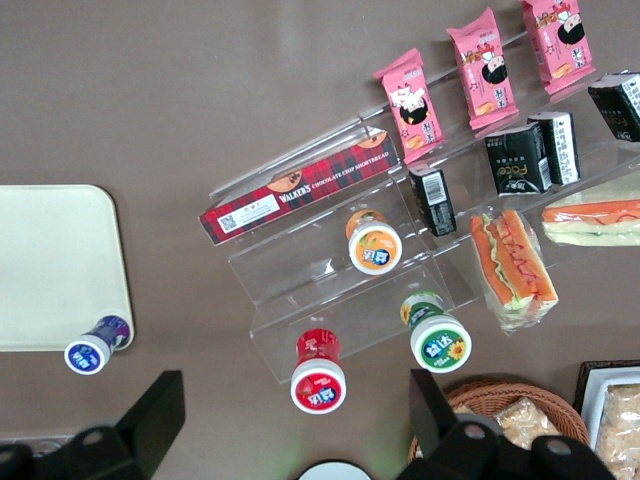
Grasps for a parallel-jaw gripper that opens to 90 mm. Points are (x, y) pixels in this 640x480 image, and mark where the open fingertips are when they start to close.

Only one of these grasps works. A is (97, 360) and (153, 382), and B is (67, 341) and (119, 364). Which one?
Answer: B

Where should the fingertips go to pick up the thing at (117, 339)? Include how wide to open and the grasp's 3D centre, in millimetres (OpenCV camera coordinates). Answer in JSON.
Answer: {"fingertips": [[76, 328], [117, 362]], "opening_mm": 76, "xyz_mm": [-335, 155, 562]}

